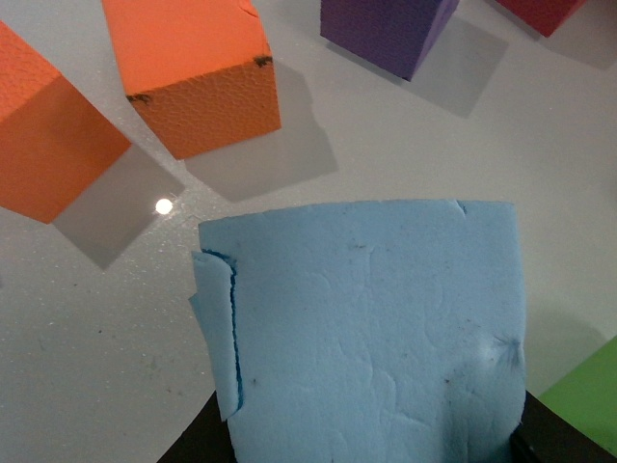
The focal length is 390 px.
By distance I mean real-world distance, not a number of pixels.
Q: Please determine how far apart the point at (492,142) and the point at (558,140) are.
A: 38 mm
Q: The point at (223,224) closer than 40 mm to the lens? (Y/N)
A: N
Q: does the camera sit more than 500 mm from the point at (312,64)
(Y/N)
A: N
Q: Depth estimate for the point at (492,142), please.
A: 213 mm
Q: Depth of the point at (558,140) from the viewer?
A: 213 mm
